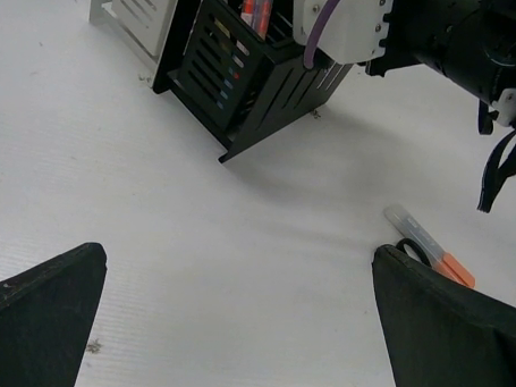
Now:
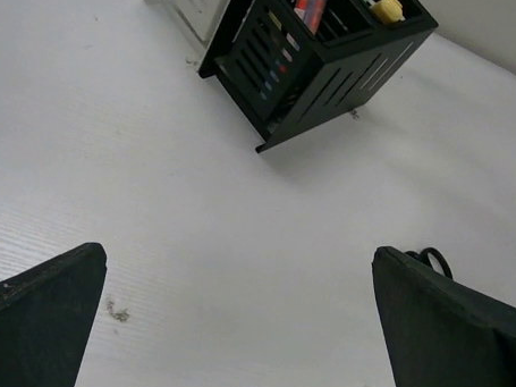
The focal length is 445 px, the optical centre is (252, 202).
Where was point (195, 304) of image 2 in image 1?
[170, 325]
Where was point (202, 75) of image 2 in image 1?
[156, 91]
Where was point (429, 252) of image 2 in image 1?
[405, 244]
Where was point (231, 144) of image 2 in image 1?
[193, 157]
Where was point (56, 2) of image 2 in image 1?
out of view
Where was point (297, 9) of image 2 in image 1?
[244, 14]
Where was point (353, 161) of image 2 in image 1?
[319, 161]
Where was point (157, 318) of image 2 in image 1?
[131, 345]
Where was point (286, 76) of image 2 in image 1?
[239, 82]
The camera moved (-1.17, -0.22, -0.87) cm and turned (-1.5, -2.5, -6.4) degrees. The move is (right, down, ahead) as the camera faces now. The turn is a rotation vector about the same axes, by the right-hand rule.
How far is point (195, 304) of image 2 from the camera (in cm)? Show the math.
In image 1: (170, 325)
Lens distortion: small
Corrected for the turn = (170, 325) rotated by (1.5, 2.5, 6.4) degrees = (178, 303)
Parallax in x = 178 − 195 = -17 px
Pixels from centre = 178 − 252 = -74 px
Depth = (focal length × move right − pixels from centre × move ahead) / parallax = (445 × (-1.17) − (-74) × (-0.87)) / (-17) = (-520.65 − 64.38) / (-17) = -585.03 / (-17) = 34.4 cm
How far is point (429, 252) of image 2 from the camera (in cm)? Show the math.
In image 1: (405, 244)
Lens distortion: small
Corrected for the turn = (405, 244) rotated by (1.5, 2.5, 6.4) degrees = (421, 251)
Parallax in x = 421 − 429 = -8 px, too small to triangulate
Depth by eye ≈ 46.3 cm
